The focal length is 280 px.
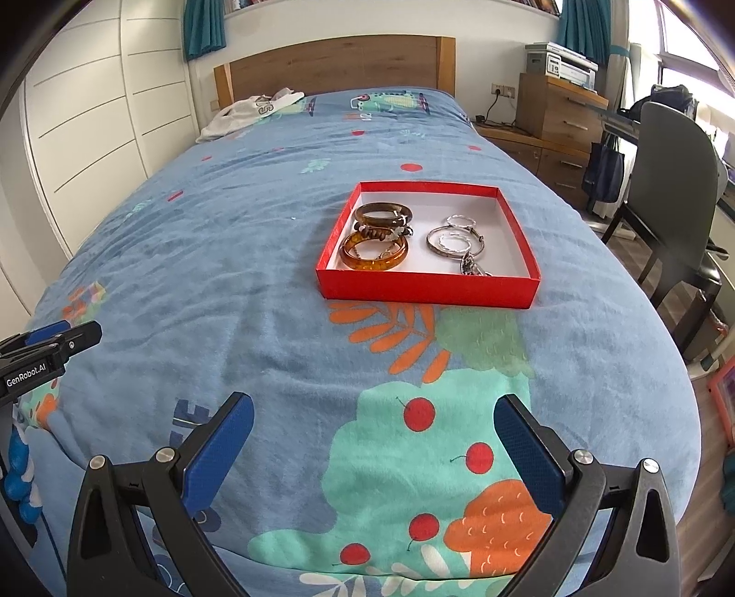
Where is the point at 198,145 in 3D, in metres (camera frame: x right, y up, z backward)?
(-0.914, 0.867, -1.065)

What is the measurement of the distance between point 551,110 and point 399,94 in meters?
0.873

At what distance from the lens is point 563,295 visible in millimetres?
246

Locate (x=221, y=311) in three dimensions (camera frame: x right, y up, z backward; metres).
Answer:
(-0.155, 0.002, -0.257)

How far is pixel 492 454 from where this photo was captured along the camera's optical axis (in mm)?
158

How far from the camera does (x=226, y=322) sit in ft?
0.814

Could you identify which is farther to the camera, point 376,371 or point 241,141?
point 241,141

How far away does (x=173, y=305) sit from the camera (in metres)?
0.271

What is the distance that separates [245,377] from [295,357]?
47 millimetres

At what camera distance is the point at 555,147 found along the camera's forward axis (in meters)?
1.202

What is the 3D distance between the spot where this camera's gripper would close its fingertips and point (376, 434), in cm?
6.4

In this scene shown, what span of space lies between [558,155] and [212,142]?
1913mm

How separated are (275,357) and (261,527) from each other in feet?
0.449

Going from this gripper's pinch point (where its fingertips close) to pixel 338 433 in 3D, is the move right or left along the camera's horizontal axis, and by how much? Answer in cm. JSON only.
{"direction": "left", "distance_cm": 2.5}

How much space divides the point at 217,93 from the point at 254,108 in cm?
74.2

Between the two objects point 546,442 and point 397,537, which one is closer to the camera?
point 546,442

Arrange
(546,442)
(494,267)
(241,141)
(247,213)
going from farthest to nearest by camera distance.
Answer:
1. (241,141)
2. (247,213)
3. (494,267)
4. (546,442)

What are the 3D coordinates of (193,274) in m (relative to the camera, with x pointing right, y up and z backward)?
(-0.230, 0.049, -0.304)

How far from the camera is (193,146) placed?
1.096m

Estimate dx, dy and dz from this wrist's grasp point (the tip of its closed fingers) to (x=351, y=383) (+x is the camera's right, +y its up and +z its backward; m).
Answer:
(-0.018, -0.016, -0.077)

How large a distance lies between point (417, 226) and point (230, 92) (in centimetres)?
195.7

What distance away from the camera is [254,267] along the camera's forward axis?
0.299 meters

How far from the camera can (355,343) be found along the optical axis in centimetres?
23.0

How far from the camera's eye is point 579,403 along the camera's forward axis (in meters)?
0.169

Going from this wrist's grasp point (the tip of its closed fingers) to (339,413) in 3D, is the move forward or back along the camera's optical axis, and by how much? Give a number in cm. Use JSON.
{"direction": "forward", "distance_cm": 5.8}

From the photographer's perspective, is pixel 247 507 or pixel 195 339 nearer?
pixel 247 507

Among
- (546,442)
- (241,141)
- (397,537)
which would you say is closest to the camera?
(546,442)
